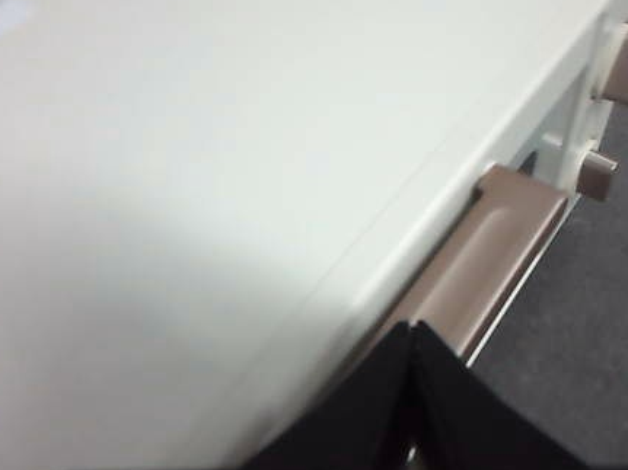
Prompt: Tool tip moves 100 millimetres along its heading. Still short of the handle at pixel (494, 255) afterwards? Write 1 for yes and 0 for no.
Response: 0

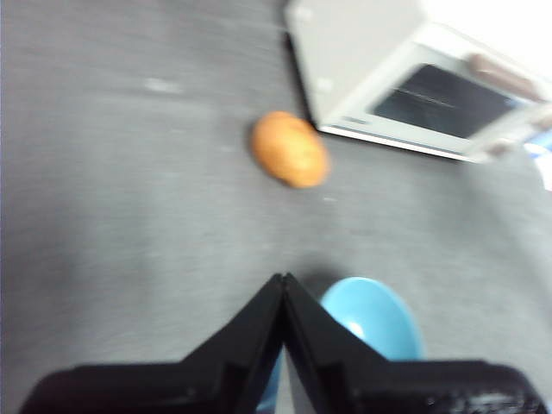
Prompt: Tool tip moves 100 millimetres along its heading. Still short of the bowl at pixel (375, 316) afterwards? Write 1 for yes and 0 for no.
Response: 1

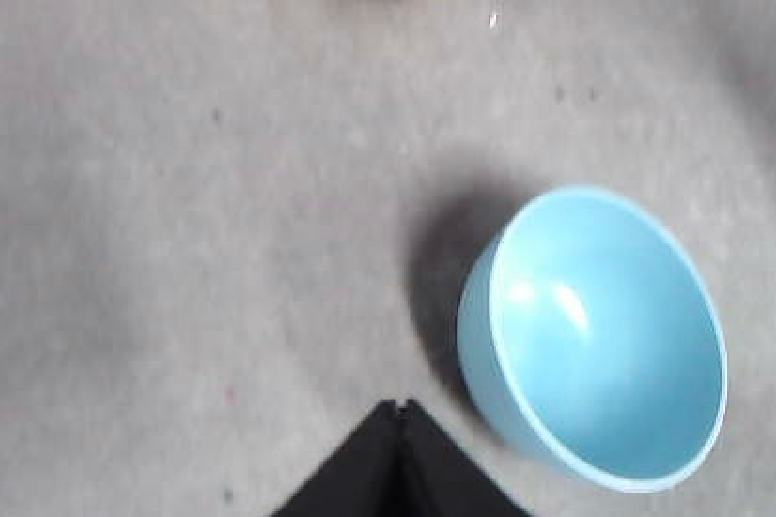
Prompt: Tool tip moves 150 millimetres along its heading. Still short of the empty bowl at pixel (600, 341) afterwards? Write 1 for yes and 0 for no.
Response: 1

